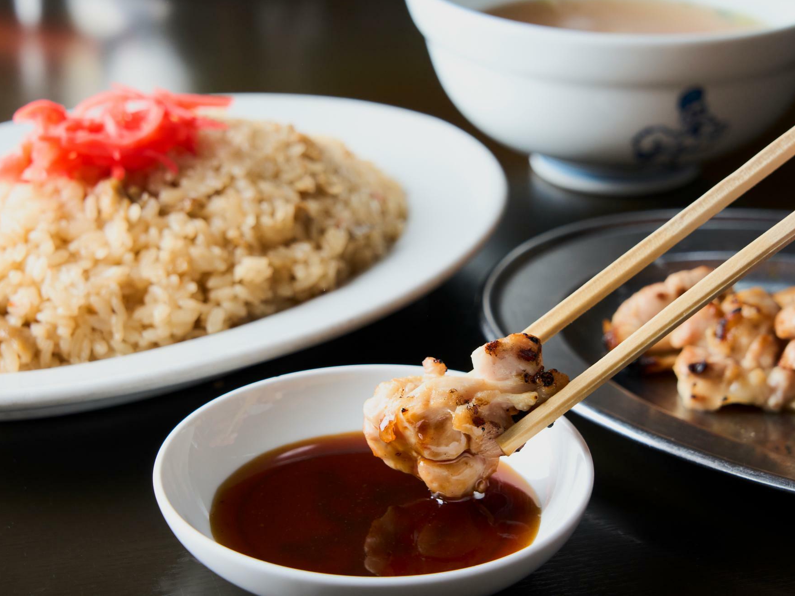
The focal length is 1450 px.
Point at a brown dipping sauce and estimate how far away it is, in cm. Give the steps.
Position in the image: (362, 514)
Opposite edges: (213, 503), (537, 528)
Span in pixels = √((537 − 213)² + (528 − 503)²) = 325 px
True span ≈ 7.0 cm
Distance from the camera = focal length × true span ÷ span in pixels = 1450 × 7.0 ÷ 325 = 31.2 cm
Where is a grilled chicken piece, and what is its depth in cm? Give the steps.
Position in the image: (458, 413)
Opposite edges: (382, 459), (541, 364)
Span in pixels = √((541 − 382)² + (459 − 364)²) = 185 px
True span ≈ 3.9 cm
Distance from the camera = focal length × true span ÷ span in pixels = 1450 × 3.9 ÷ 185 = 30.6 cm
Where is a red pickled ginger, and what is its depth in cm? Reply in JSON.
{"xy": [106, 135], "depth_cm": 42.1}
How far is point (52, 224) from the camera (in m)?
0.404
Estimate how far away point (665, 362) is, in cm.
39.7
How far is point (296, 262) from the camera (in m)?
0.421
